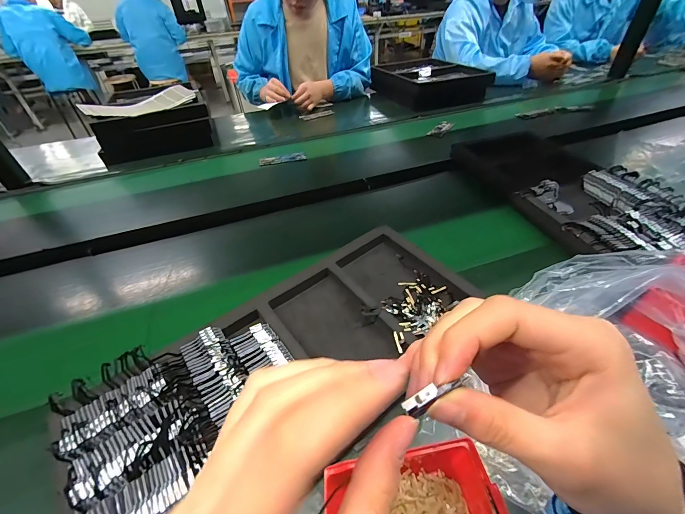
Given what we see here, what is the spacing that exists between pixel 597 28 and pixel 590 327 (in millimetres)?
1945

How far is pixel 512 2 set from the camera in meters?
1.24

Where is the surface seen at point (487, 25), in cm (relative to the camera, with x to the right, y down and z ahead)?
(57.3, -91.2, 122.7)

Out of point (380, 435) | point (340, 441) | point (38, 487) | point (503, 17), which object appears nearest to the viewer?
point (340, 441)

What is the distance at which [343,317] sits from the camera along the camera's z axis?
425 mm

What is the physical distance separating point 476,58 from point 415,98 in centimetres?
34.8

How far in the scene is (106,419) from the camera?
312mm

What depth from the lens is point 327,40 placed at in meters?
1.09

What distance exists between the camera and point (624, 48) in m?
1.08

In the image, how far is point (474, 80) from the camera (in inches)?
41.98

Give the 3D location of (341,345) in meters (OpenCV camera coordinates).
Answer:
(-0.001, 0.114, 0.403)

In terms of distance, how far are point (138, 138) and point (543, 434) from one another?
1049 mm

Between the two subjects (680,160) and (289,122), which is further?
(289,122)

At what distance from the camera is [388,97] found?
1356 mm

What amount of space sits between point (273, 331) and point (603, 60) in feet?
5.71

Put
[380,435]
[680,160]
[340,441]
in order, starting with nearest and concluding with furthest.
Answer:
1. [340,441]
2. [380,435]
3. [680,160]

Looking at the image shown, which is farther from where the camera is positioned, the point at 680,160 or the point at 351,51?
the point at 351,51

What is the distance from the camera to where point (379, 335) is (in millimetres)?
407

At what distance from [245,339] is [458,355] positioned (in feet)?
1.02

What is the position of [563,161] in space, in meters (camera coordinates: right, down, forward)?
(0.480, -0.207, 0.676)

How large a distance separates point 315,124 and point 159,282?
0.94 m

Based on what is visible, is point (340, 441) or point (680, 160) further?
point (680, 160)

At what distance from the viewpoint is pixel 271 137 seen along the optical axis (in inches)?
52.32
